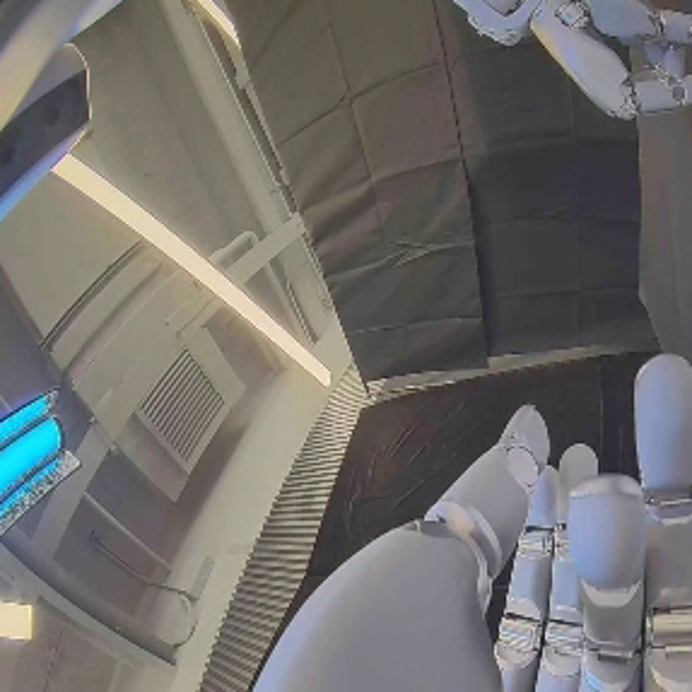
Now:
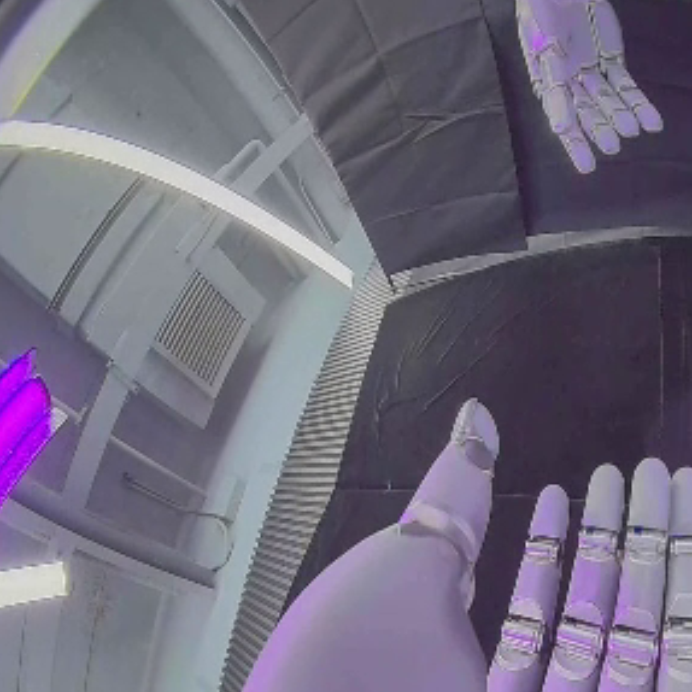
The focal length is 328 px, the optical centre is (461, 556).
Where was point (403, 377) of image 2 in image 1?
[375, 477]
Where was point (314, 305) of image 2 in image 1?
[291, 398]
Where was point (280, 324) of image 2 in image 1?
[257, 413]
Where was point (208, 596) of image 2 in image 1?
[167, 672]
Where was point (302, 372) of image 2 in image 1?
[276, 462]
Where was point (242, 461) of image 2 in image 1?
[211, 541]
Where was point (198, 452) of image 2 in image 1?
[167, 525]
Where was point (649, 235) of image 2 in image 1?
[592, 354]
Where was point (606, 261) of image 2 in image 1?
[556, 378]
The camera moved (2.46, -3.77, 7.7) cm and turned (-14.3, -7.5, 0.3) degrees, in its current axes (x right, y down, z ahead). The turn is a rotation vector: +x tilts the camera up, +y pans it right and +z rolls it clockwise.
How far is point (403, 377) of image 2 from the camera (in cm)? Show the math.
Same point in image 1: (375, 477)
Lens distortion: too large to triangulate
Depth: about 108.8 cm
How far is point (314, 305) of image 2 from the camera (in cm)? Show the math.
Same point in image 1: (291, 398)
Lens distortion: too large to triangulate
Depth: about 180.5 cm
